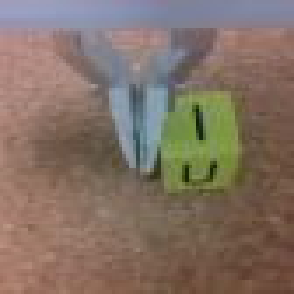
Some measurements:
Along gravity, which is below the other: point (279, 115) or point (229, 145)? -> point (279, 115)
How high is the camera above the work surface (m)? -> 0.173m
